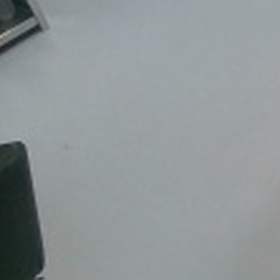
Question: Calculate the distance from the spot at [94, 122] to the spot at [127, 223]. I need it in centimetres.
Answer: 8.5

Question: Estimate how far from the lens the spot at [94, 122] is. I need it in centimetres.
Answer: 32.7

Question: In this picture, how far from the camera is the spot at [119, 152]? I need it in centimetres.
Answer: 29.9

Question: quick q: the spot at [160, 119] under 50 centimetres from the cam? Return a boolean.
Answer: True

